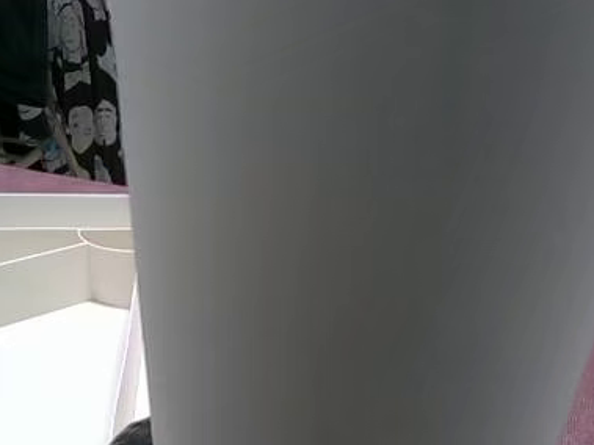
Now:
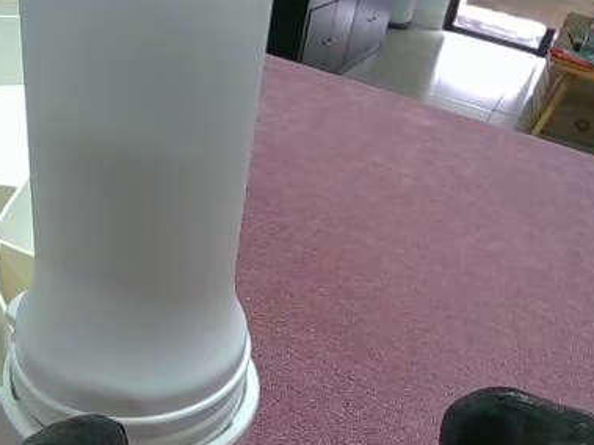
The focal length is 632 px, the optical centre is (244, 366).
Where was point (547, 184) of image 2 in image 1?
out of view
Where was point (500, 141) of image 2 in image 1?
hidden
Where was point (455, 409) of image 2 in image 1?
on the gripper
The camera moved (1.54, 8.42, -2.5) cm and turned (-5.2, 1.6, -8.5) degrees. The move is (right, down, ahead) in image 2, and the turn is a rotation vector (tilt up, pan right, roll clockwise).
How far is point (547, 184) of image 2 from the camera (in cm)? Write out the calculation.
In image 1: out of view, so can't triangulate
Depth by eye ≈ 44.9 cm
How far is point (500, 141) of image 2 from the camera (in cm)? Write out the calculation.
In image 1: hidden, so can't triangulate
Depth by eye ≈ 50.1 cm
